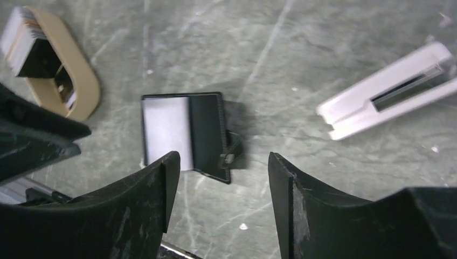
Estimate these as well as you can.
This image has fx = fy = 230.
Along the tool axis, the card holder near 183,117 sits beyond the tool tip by 12cm.
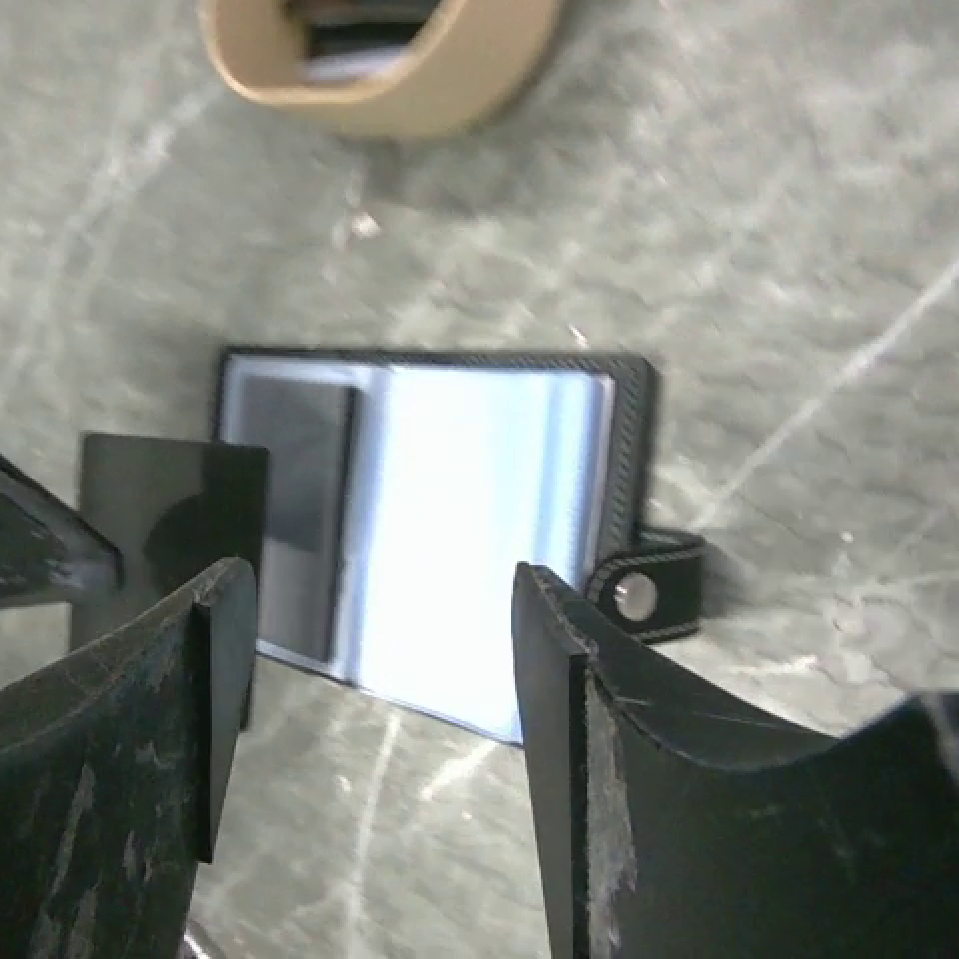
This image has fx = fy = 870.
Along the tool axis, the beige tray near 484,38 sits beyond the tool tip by 14cm.
